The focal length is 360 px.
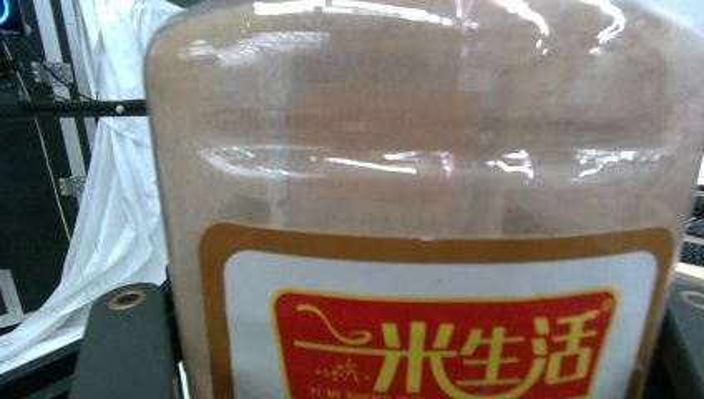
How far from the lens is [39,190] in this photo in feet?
4.723

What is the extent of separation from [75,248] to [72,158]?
371 mm

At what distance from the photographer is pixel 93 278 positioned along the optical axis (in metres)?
1.507

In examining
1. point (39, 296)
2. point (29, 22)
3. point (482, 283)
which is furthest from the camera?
point (39, 296)

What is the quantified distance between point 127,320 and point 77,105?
3.612ft

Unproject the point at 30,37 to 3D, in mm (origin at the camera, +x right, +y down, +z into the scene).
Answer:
(-1199, -603, 1343)

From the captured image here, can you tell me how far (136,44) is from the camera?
1501 mm

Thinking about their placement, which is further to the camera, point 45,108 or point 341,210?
point 45,108

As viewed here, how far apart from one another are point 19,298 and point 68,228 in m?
0.342

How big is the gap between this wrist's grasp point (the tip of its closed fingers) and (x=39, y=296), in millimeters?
1977

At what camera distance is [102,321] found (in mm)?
68

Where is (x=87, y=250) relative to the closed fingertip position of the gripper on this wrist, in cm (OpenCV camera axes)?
(-110.6, 20.6, 137.5)

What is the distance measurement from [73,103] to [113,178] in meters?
0.678

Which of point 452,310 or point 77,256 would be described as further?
point 77,256

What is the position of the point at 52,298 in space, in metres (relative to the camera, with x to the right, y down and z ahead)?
(-1.245, 0.414, 1.491)

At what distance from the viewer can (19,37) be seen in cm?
132.7

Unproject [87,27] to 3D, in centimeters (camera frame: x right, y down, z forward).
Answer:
(-104.3, -67.6, 141.3)

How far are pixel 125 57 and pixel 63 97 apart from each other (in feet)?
0.919

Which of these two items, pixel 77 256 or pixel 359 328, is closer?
pixel 359 328

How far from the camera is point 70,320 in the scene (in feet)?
4.990

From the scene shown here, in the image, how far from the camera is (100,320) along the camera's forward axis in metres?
0.068

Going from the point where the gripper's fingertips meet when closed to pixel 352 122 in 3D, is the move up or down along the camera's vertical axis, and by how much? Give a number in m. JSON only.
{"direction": "up", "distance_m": 0.018}

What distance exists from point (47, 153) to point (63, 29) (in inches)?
19.29

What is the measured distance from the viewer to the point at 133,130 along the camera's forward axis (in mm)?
1507

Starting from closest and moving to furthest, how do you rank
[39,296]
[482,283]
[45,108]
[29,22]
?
[482,283]
[45,108]
[29,22]
[39,296]

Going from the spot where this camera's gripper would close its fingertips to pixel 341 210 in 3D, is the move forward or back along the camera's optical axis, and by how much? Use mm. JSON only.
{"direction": "back", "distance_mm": 60}

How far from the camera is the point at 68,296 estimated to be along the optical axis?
1.487 metres
